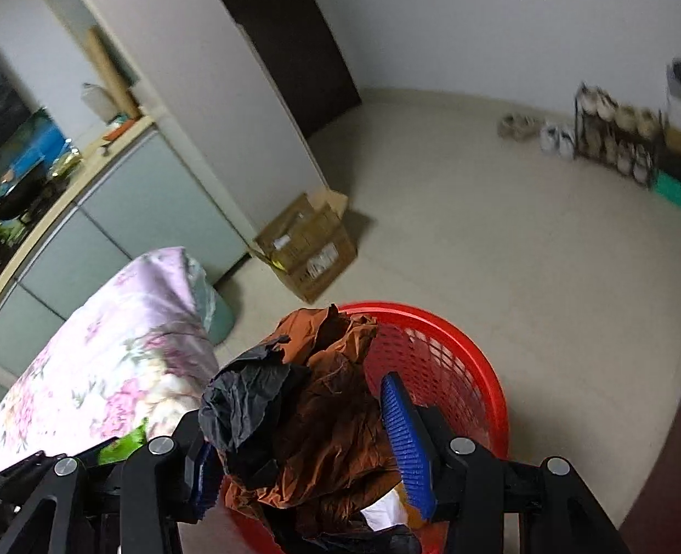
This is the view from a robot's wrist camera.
Say the depth of the spot at x=254, y=190. In cm, please.
~104.3 cm

the camera and the spot at x=353, y=44 less than 300 cm apart? (Y/N)
Y

Depth-wise, the spot at x=249, y=418 or the spot at x=471, y=139: which comes first?
the spot at x=249, y=418

Which is nearest the camera out of the spot at x=538, y=373 and the spot at x=222, y=145?
the spot at x=538, y=373

what is distance of the spot at x=238, y=209 to the camera
In cm, please.
~104.6 cm

